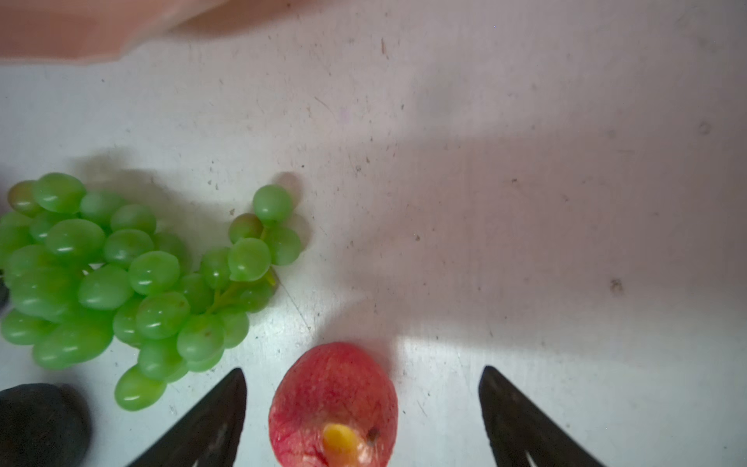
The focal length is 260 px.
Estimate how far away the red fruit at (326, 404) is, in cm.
11.3
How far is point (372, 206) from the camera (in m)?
0.14
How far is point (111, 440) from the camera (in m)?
0.18
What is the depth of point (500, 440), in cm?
8.1
